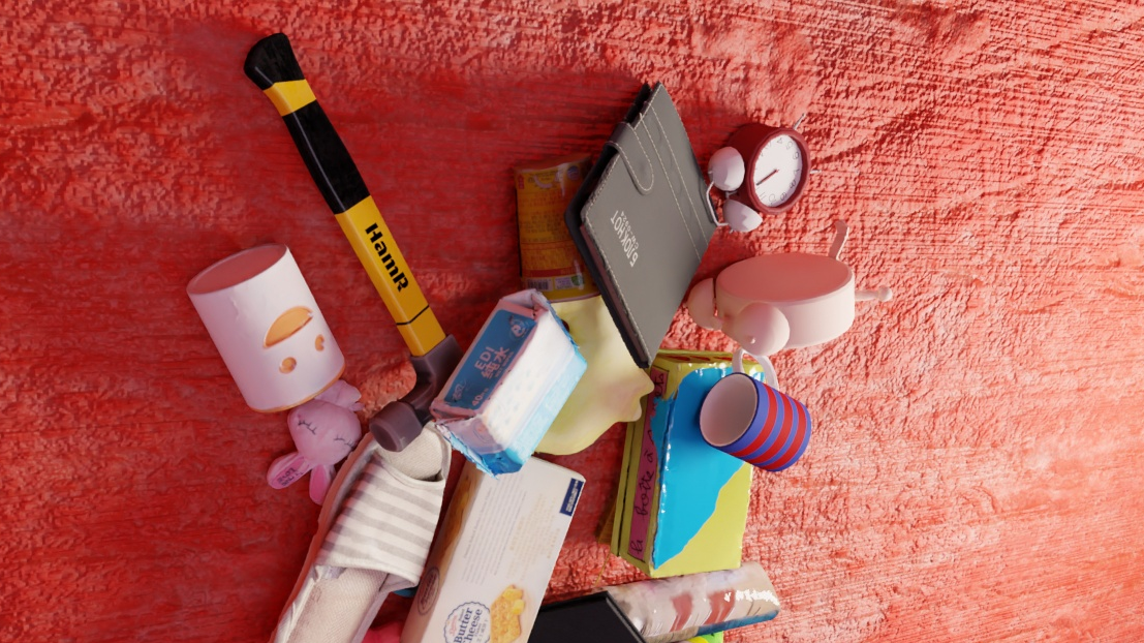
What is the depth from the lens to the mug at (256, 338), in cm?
72.7
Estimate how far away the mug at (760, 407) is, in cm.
90.1
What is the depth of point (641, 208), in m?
0.802
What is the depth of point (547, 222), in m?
0.761
